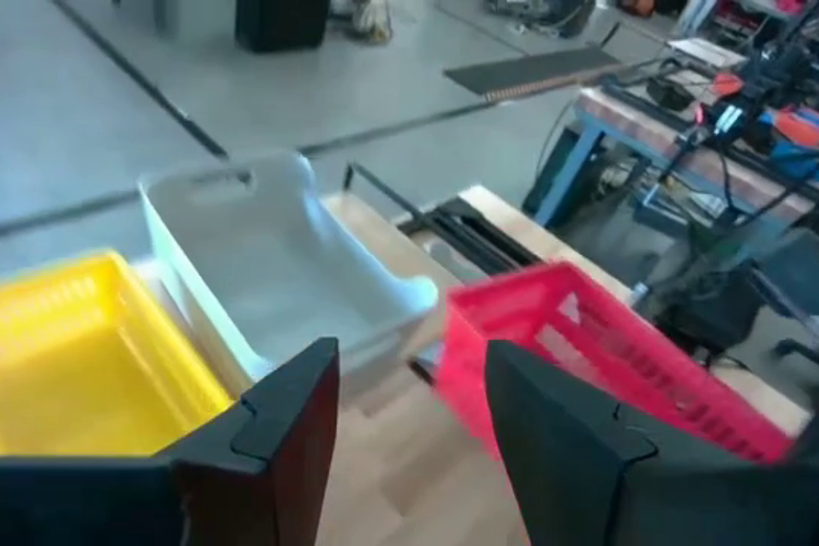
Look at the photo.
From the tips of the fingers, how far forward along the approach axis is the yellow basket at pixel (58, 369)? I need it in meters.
0.177m

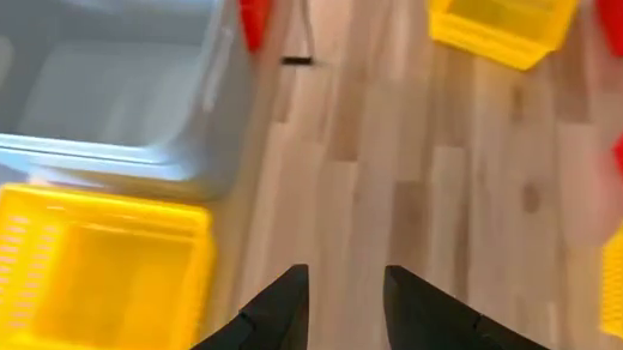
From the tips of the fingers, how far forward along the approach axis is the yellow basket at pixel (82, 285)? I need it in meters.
0.158m

